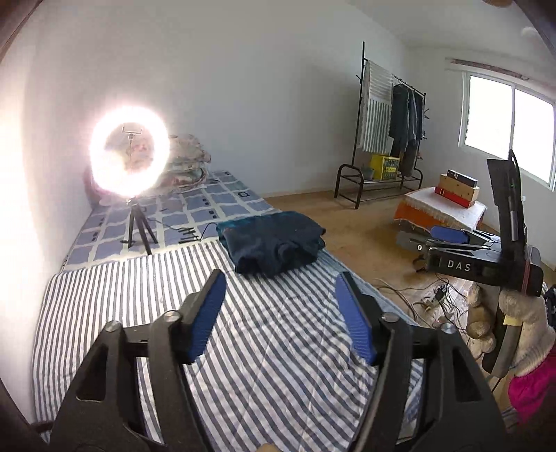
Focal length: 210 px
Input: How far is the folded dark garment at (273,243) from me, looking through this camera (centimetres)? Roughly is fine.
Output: 63cm.
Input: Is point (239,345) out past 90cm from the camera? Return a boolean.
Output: False
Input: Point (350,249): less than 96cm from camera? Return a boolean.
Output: False
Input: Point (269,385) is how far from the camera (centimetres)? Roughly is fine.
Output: 31cm.
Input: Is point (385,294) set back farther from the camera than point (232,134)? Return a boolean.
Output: False
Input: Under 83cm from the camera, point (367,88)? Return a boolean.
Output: False
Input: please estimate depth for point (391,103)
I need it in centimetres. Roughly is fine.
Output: 192cm.
